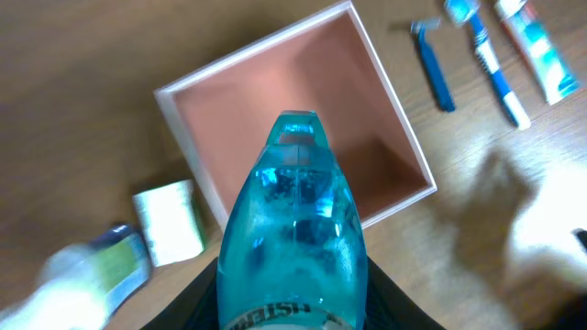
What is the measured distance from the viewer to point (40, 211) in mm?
357

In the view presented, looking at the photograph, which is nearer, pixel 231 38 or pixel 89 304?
pixel 89 304

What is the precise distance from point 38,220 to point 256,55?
0.333 meters

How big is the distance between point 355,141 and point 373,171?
44 mm

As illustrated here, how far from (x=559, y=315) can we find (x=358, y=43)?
0.434 metres

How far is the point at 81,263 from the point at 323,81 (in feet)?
1.015

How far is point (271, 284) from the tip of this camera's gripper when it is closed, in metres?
0.030

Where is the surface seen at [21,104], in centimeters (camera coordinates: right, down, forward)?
(-32.8, -7.3, 35.3)

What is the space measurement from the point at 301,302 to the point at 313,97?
0.318m

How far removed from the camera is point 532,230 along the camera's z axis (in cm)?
37.9

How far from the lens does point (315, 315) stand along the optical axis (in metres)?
0.064

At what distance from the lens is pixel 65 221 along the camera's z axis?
35.9 centimetres

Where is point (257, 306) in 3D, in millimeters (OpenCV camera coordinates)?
(-8, 31, 65)

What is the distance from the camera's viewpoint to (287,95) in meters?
0.361

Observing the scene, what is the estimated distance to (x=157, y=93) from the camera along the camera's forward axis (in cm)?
35.8

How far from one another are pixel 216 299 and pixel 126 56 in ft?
1.220

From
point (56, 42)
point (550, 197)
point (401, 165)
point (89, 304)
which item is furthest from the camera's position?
point (550, 197)

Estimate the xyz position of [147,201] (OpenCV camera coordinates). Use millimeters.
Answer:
(-166, 40, 333)

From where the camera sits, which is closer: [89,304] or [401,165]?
[89,304]

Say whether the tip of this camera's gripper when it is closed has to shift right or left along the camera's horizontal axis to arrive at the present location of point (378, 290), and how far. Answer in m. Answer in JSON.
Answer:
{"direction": "right", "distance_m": 0.020}

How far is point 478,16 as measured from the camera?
1.205 feet

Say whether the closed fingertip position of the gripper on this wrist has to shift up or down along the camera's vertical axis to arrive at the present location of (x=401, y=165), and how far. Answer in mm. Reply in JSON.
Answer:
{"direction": "up", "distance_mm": 34}

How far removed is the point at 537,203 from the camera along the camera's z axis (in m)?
0.378

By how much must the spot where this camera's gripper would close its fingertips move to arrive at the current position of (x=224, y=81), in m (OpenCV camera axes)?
(-0.073, -0.122, 0.215)

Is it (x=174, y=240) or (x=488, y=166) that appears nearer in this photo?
(x=174, y=240)

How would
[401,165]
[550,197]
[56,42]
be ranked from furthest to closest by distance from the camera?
[550,197], [56,42], [401,165]

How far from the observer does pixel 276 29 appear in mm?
360
